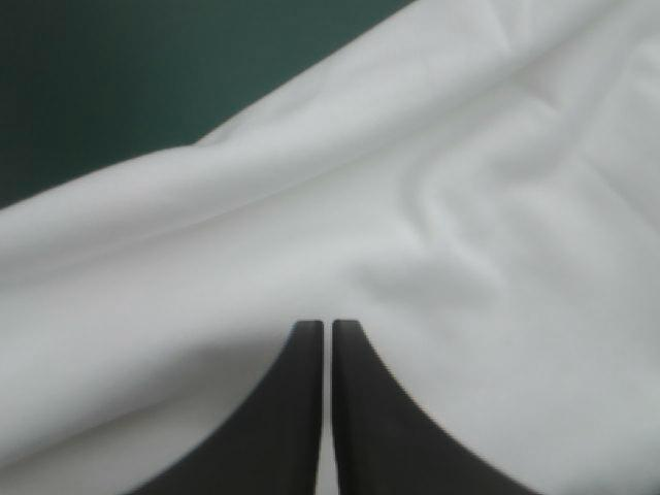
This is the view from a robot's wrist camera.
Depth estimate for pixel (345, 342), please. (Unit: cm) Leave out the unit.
10.2
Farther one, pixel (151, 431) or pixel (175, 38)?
pixel (175, 38)
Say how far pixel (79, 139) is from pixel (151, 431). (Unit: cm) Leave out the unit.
10.2
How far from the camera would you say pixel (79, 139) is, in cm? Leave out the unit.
18.1
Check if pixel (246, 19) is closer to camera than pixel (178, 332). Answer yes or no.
no
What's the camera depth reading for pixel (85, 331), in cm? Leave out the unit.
16.5
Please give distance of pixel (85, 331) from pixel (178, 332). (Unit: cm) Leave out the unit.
3.0
